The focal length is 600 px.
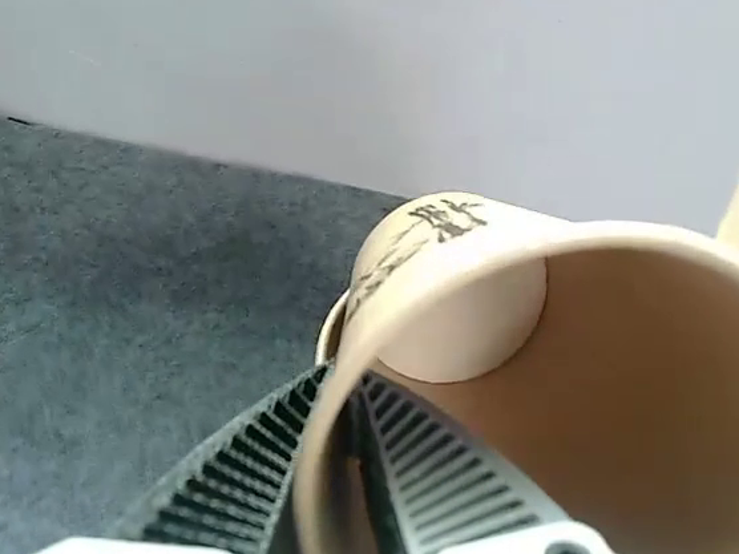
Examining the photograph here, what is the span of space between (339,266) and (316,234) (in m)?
0.029

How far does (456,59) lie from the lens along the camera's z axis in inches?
13.07

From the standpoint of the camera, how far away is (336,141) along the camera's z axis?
408 mm

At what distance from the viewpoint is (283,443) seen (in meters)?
0.107

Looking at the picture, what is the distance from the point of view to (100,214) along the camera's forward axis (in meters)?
0.396

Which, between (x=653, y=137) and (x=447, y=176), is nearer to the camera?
(x=653, y=137)

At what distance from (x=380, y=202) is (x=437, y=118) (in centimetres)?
6.4

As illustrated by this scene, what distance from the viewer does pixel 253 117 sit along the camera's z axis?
40.9 centimetres

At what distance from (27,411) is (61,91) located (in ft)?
0.760

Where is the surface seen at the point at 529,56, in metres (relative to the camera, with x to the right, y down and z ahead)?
(0.085, -0.117, 0.320)

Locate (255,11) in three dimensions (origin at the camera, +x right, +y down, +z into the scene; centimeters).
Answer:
(-6.3, -14.8, 33.7)

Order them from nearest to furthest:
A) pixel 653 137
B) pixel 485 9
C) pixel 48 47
1. pixel 485 9
2. pixel 653 137
3. pixel 48 47

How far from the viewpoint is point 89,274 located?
37.3 centimetres

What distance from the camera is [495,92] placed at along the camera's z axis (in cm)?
34.5

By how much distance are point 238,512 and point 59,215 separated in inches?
14.41

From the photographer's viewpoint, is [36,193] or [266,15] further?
[36,193]

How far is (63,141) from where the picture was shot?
431 millimetres
